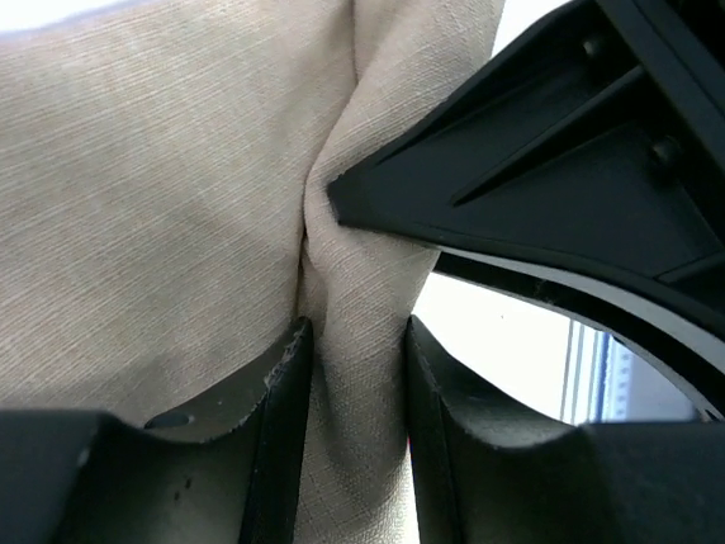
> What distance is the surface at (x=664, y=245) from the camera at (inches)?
3.8 inches
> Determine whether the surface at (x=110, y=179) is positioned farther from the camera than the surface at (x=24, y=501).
yes
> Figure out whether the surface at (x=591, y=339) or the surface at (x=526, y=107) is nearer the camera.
the surface at (x=526, y=107)
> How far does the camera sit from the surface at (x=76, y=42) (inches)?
4.2 inches
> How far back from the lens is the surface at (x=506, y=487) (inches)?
2.0 inches
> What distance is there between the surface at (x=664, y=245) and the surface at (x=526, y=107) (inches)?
1.8 inches
